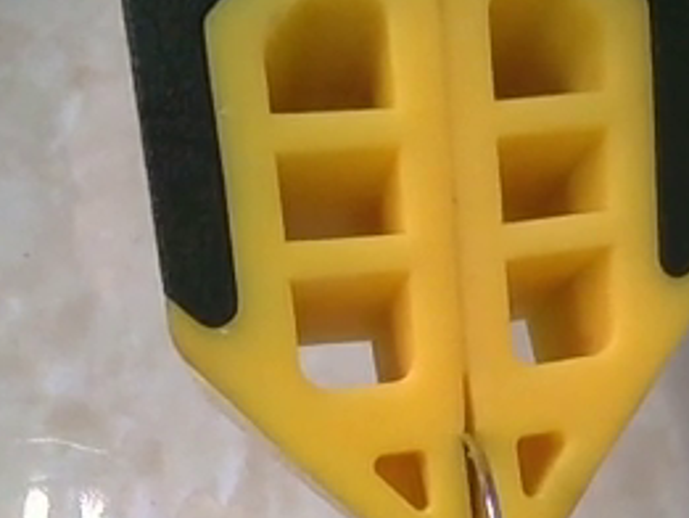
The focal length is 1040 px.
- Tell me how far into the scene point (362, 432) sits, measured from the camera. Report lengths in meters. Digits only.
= 0.094
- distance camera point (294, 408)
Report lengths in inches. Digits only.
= 3.7
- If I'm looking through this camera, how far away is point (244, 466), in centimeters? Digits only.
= 29.4
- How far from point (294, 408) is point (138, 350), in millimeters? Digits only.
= 235
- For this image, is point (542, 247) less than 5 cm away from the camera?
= No
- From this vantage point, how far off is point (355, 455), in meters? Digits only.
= 0.094
